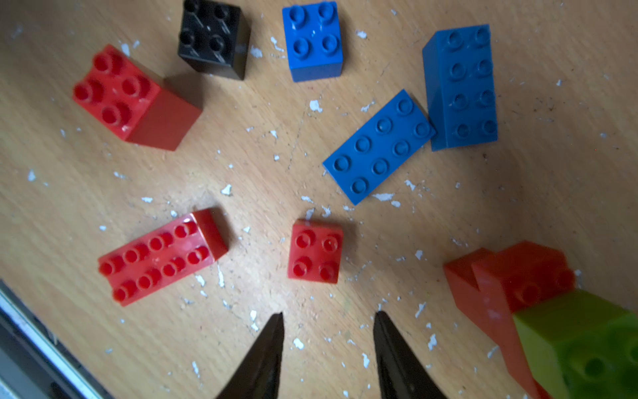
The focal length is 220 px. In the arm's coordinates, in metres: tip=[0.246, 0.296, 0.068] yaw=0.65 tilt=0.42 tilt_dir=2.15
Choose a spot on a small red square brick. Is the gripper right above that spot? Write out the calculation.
Small red square brick: at (314, 251)
Going straight down, the gripper lands at: (321, 286)
Gap right in the picture ~ -0.005 m
Gap up in the picture ~ 0.019 m
Picture right, in the arm's axes = (cos(yaw), sin(yaw)) = (cos(0.65), sin(0.65)) = (0.796, 0.605)
Picture up, in the arm's axes = (-sin(yaw), cos(yaw)) = (-0.605, 0.796)
Move = gap right * picture right + gap up * picture up = -0.005 * (0.796, 0.605) + 0.019 * (-0.605, 0.796) = (-0.015, 0.012) m
Goal = tip + move = (0.246, 0.296) + (-0.015, 0.012) = (0.231, 0.308) m
Length of the move = sqrt((-0.015)**2 + 0.012**2) = 0.019 m
Lined up (within 0.02 m)? 0.019 < 0.02, so yes
